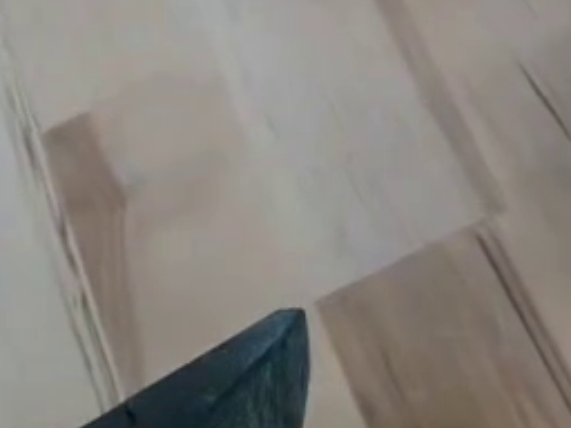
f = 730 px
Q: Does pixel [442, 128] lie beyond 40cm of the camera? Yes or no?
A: no
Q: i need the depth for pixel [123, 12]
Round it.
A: approximately 18cm
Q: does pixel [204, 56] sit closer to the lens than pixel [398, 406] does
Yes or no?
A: no
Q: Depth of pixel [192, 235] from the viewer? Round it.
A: approximately 16cm
